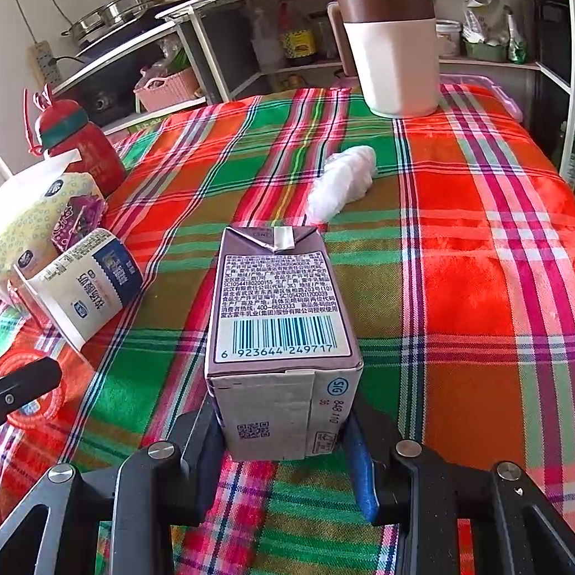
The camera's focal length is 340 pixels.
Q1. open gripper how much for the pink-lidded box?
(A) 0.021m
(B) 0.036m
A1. B

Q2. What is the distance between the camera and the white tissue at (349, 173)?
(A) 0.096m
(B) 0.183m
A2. B

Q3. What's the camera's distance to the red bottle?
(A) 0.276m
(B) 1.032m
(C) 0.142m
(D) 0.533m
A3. A

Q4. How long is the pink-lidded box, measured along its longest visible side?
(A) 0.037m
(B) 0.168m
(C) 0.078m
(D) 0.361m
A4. C

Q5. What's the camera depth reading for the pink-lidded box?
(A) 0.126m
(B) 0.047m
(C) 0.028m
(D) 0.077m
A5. D

